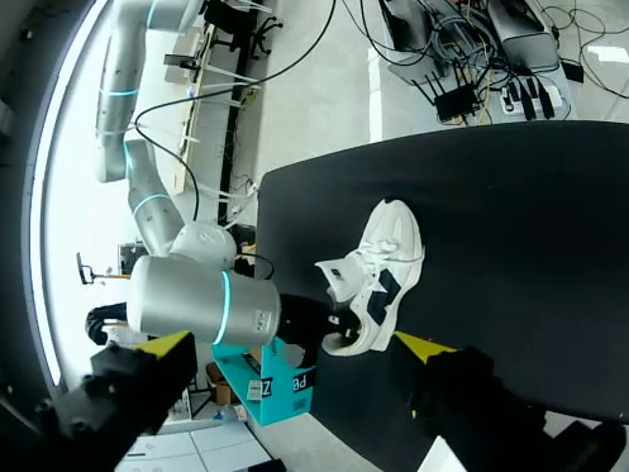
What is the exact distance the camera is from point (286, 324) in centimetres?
34.8

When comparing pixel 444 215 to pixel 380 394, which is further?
pixel 380 394

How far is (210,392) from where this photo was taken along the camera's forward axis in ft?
10.409

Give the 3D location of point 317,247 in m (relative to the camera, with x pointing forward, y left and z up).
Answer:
(0.655, -0.006, -0.028)

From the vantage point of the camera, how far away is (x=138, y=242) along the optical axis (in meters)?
2.618

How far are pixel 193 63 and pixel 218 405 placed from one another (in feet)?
15.048

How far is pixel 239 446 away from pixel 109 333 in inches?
82.02

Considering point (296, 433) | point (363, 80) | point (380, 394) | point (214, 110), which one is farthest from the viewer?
point (214, 110)

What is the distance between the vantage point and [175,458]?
73.50 inches

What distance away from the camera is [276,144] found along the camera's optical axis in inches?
95.98

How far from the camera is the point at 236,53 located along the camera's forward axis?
3.094 m

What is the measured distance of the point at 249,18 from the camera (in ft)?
7.772

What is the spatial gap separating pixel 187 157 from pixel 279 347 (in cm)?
248.3

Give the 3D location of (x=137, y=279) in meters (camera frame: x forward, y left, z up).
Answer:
(0.242, 0.192, -0.047)

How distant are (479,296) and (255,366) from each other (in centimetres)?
78.5

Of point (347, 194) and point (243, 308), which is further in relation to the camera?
point (347, 194)

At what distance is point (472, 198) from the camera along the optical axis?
0.354m
